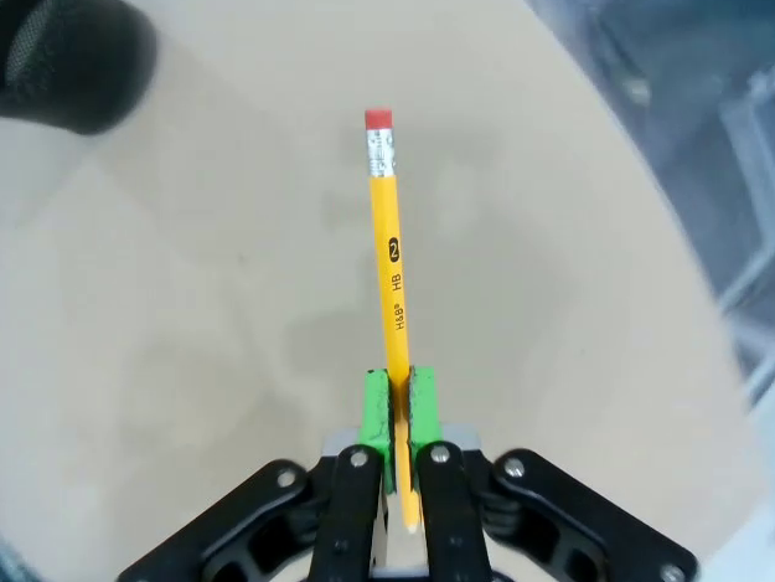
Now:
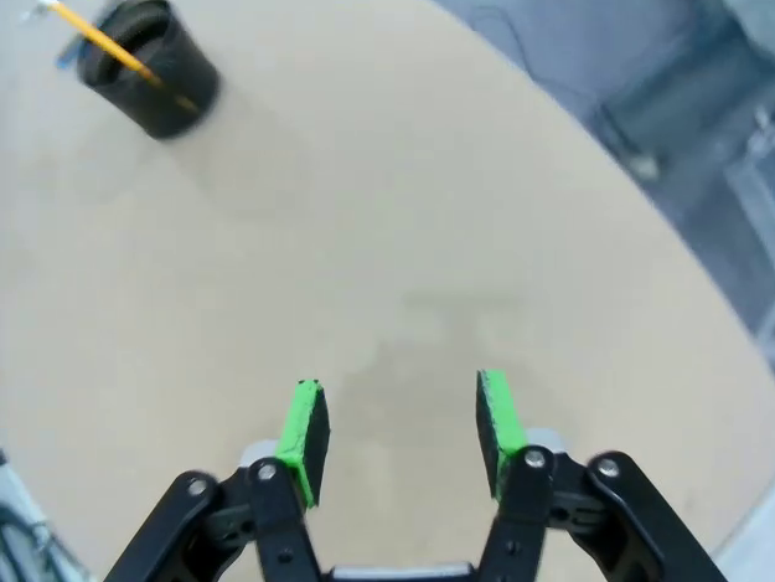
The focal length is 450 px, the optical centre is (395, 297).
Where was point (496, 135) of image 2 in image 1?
[521, 147]
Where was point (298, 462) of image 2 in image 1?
on the gripper
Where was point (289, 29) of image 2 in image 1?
out of view
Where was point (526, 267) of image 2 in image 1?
[535, 328]
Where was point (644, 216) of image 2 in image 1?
[680, 264]
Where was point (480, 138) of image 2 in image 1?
[498, 149]
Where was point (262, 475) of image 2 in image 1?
on the gripper
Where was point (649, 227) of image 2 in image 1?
[682, 278]
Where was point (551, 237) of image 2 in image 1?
[570, 291]
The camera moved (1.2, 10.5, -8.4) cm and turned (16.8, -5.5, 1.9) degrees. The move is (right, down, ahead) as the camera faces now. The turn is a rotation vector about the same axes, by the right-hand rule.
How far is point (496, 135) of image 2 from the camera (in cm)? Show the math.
In image 1: (521, 147)
Lens distortion: too large to triangulate
Estimated depth: about 31.5 cm
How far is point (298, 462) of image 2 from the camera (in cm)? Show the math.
In image 1: it moves with the camera, so can't triangulate
Estimated depth: about 10.7 cm
